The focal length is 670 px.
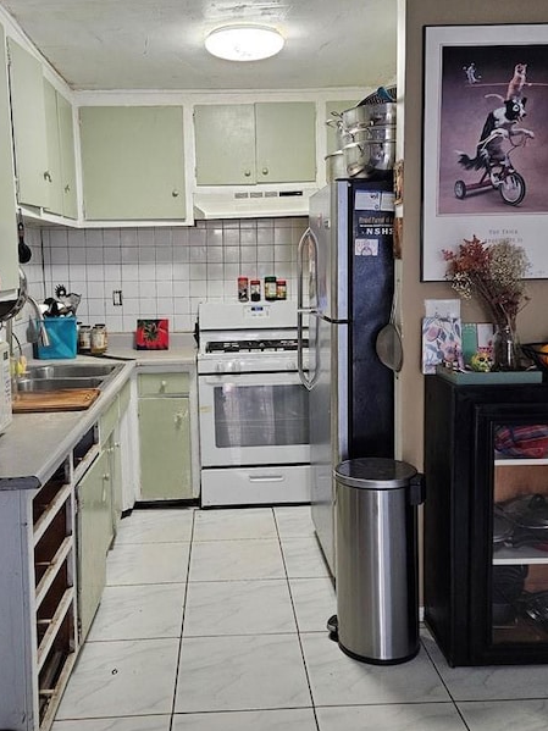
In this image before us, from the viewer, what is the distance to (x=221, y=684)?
229 cm

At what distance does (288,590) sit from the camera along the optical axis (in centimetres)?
294

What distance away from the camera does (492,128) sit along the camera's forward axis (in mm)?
2425

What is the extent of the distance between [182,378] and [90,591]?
146 cm

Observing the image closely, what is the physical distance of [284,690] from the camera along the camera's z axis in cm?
226

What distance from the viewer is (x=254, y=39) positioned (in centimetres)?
278

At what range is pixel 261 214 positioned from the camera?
3.70 meters

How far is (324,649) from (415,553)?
1.60 feet

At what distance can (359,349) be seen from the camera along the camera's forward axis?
2.68 metres

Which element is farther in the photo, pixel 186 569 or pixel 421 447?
pixel 186 569

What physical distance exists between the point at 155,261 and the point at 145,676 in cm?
257

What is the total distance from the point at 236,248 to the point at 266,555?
194 centimetres

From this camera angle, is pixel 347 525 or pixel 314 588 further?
pixel 314 588

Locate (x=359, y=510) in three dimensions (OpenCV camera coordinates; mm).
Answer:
(295, 504, 2394)

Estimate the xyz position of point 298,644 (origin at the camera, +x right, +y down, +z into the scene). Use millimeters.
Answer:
(86, 1022, 2528)

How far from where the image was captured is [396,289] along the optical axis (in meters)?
2.60

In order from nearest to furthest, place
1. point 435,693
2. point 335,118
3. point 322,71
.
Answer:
point 435,693, point 335,118, point 322,71

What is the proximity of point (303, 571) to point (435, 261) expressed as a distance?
1.53 m

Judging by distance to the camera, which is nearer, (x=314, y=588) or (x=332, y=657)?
(x=332, y=657)

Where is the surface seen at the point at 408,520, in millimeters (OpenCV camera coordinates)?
(464, 536, 2396)

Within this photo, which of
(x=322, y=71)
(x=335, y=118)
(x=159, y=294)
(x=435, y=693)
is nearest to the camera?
(x=435, y=693)

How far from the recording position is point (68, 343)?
3.74 metres

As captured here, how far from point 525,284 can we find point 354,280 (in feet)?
2.05
